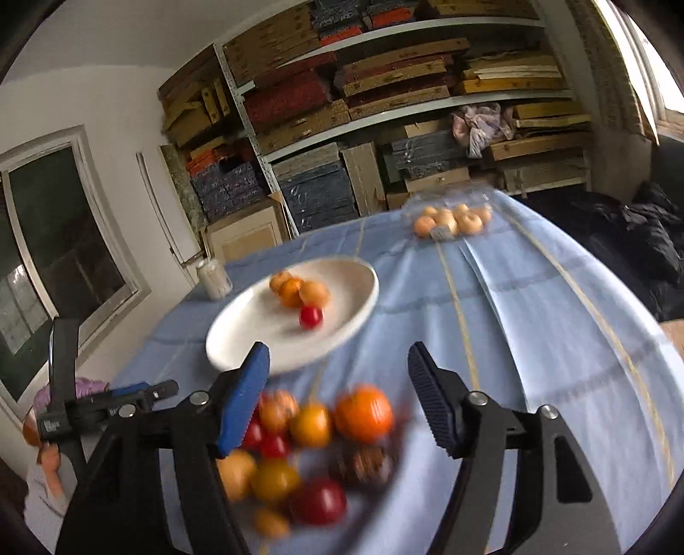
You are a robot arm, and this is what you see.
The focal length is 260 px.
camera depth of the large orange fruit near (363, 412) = 17.5 centimetres
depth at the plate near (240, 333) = 38.0 centimetres
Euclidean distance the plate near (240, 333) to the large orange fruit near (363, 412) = 26.7 centimetres
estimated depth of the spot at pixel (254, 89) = 112.6 centimetres
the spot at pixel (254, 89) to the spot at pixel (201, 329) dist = 136.2 centimetres
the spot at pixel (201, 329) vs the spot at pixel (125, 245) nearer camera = The spot at pixel (201, 329)
